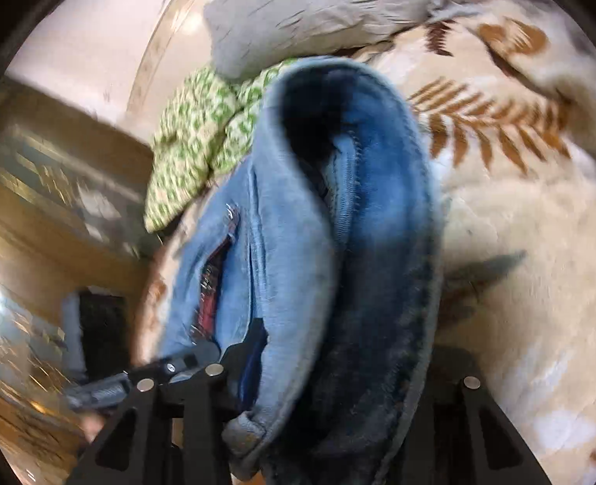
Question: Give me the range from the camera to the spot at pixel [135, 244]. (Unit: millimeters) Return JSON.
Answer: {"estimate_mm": 931}

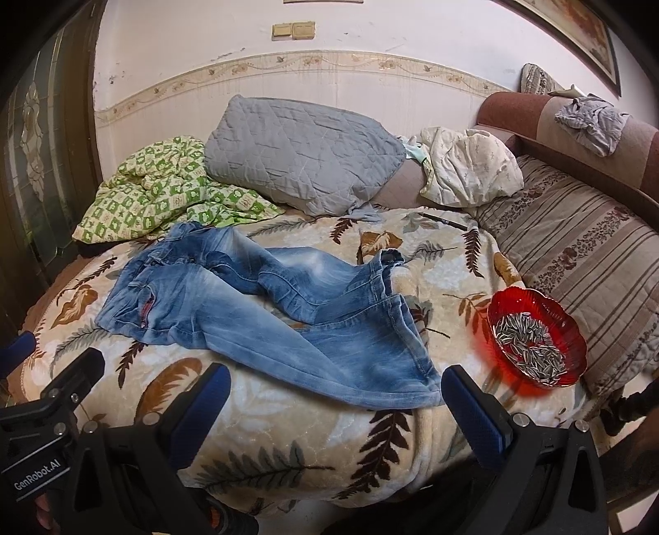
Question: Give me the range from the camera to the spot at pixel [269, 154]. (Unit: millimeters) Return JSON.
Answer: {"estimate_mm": 613}

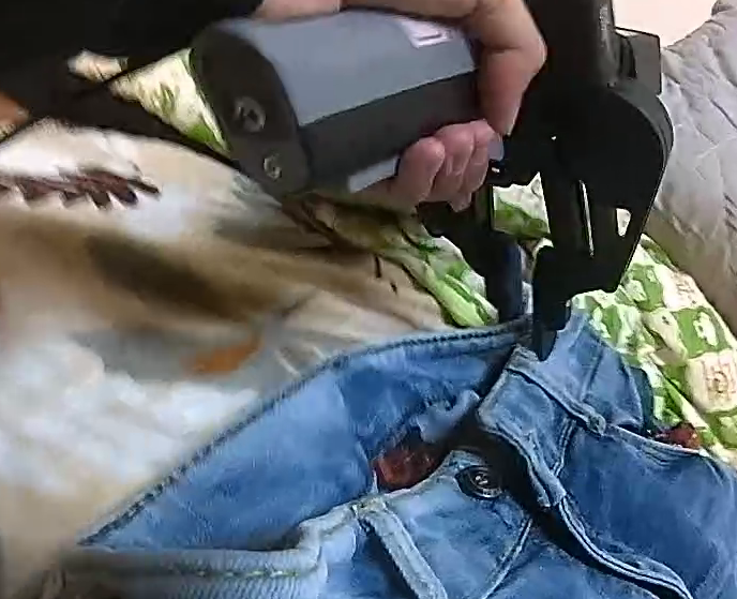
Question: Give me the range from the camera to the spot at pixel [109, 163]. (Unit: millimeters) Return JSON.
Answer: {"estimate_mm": 355}

